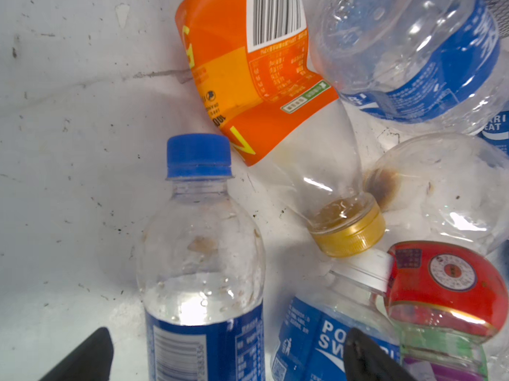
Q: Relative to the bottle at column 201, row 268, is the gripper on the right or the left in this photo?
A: right
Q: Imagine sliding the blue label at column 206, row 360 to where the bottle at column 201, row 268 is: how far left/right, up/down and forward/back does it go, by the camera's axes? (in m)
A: 0.002 meters left / 0.032 meters up / 0.004 meters forward
